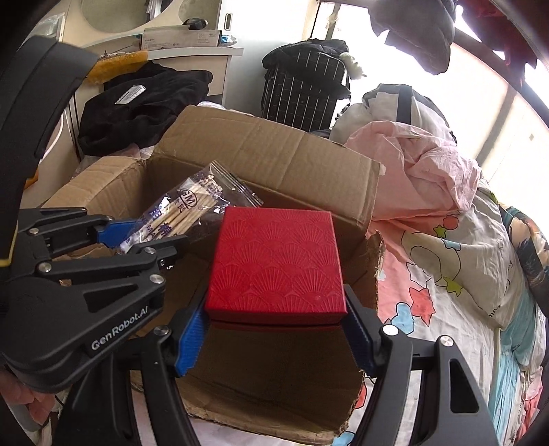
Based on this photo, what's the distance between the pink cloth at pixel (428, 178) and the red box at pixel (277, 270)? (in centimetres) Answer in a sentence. I'd say 44.2 centimetres.
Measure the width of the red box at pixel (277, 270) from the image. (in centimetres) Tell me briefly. 6.4 centimetres, roughly.
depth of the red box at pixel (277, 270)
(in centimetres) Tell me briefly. About 10.2 centimetres from the camera.
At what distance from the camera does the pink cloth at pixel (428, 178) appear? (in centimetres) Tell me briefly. About 35.9 centimetres from the camera.
